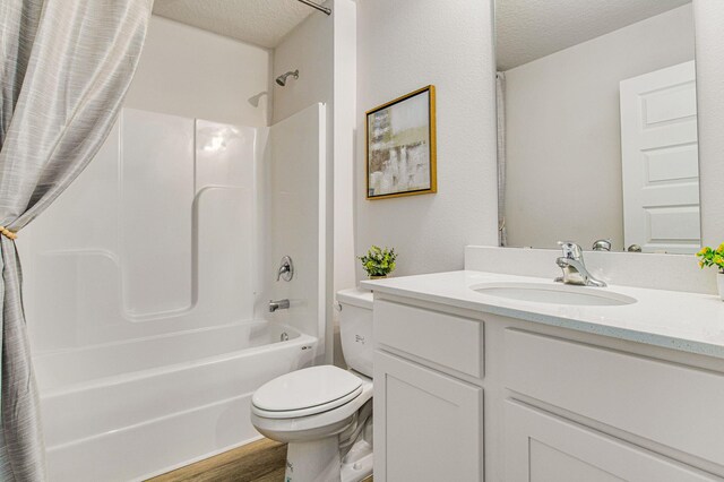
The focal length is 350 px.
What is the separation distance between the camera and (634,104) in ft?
3.45

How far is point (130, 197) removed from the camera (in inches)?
80.2

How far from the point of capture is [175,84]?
2324 millimetres

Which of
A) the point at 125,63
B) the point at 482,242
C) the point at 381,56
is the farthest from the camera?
the point at 381,56

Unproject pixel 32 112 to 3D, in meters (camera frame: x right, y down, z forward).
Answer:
(-0.85, -0.33, 0.91)

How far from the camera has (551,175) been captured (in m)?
1.27

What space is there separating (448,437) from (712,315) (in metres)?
0.61

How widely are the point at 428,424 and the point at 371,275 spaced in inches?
32.1

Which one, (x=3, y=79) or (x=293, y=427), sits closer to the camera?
(x=3, y=79)

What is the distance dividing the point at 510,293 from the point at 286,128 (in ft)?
5.70

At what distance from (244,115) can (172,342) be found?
1.62 m

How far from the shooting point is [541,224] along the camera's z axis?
1280mm

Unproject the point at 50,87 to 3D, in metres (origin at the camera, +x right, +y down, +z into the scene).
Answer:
(-0.83, -0.41, 0.94)

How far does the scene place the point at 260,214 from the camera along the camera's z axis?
2.47 metres

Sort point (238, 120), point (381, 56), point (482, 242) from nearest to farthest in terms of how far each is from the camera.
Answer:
point (482, 242) → point (381, 56) → point (238, 120)

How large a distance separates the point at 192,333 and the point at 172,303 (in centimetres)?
22

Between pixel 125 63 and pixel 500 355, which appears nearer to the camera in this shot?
pixel 500 355

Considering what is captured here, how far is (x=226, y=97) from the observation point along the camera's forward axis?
8.27ft

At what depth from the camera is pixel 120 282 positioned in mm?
1986

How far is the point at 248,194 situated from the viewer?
2.42 metres

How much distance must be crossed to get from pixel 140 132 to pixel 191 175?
35 centimetres

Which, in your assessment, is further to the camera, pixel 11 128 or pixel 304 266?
pixel 304 266

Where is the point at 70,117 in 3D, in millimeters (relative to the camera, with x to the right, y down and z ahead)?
(-804, -342, 978)
